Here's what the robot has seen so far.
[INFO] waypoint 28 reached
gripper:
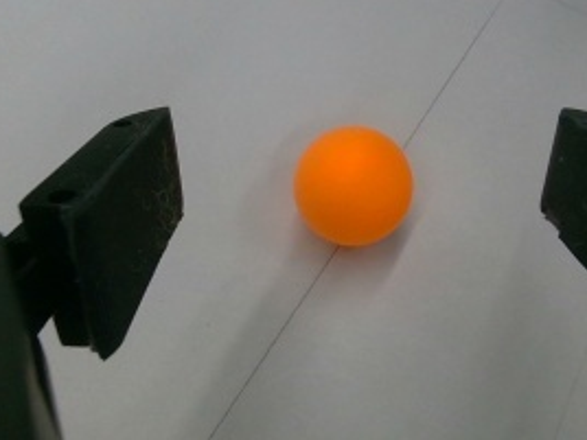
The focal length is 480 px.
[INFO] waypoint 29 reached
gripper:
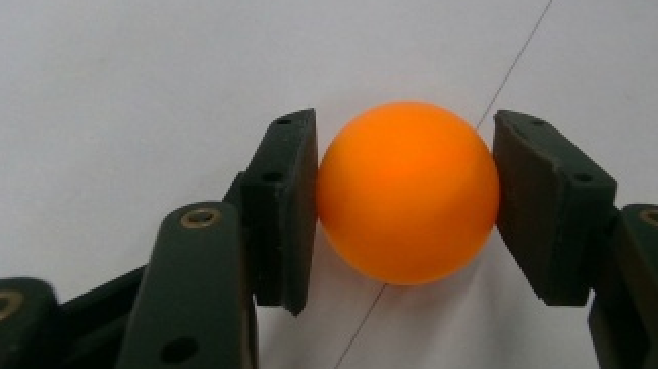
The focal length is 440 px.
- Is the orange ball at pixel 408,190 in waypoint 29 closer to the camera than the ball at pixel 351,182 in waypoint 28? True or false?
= True
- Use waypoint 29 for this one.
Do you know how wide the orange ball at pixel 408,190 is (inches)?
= 1.5
